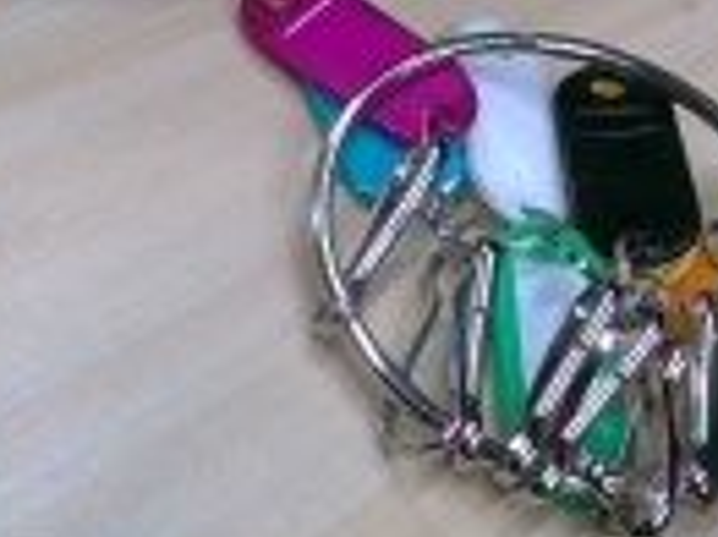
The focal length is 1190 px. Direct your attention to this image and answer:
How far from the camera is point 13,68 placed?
0.19m

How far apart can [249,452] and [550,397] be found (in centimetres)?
4.8

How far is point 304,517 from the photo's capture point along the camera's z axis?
0.554 feet

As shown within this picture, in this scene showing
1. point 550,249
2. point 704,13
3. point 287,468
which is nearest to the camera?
point 287,468

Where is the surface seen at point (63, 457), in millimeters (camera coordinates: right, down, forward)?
(-40, 26, 159)

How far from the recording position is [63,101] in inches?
7.49

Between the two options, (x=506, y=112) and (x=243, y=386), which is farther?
(x=506, y=112)

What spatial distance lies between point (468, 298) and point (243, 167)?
4.2cm

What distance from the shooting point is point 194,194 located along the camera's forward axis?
19.0 cm

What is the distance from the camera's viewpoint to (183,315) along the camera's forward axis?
0.585ft

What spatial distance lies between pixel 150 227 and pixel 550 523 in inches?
2.95

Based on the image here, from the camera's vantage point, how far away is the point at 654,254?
20.7cm

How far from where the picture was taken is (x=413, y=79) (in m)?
0.21

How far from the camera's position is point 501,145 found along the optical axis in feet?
0.70

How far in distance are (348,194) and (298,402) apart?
0.135 ft

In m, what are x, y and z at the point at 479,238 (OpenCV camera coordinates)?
(0.019, -0.005, 0.200)

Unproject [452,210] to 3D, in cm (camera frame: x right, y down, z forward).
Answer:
(1.5, -1.0, 20.3)

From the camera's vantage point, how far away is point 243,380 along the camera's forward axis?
0.18 m

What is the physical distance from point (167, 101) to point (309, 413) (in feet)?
0.20

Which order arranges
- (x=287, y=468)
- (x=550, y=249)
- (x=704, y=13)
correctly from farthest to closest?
(x=704, y=13)
(x=550, y=249)
(x=287, y=468)

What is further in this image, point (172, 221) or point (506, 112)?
point (506, 112)

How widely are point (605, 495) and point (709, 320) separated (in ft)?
0.13

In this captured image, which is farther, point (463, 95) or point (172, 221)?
point (463, 95)
